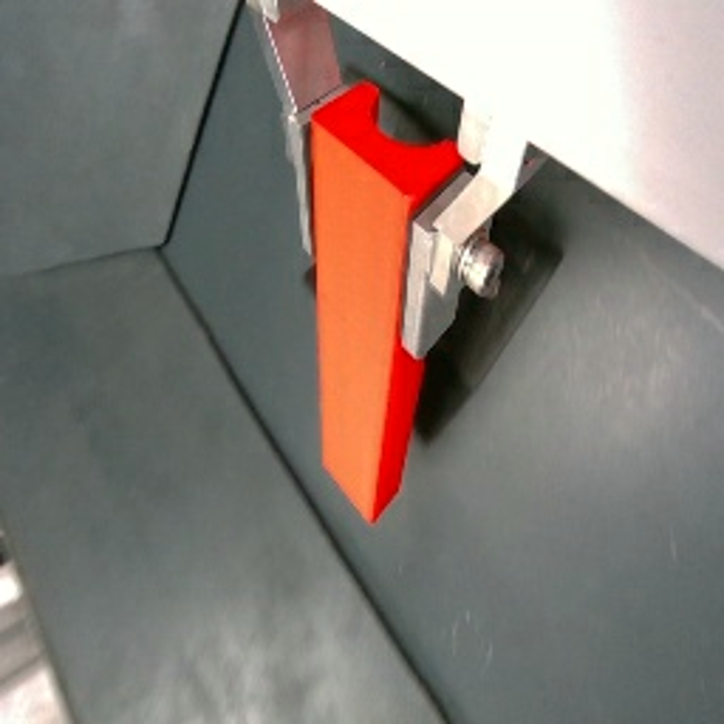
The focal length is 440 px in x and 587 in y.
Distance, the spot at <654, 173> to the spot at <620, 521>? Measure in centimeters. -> 22.3cm
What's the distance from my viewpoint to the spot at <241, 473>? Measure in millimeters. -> 366mm
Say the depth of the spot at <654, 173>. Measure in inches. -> 2.4in
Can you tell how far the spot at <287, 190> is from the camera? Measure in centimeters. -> 34.7cm
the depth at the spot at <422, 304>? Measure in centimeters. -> 12.2cm
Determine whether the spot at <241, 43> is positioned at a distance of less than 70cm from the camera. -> yes
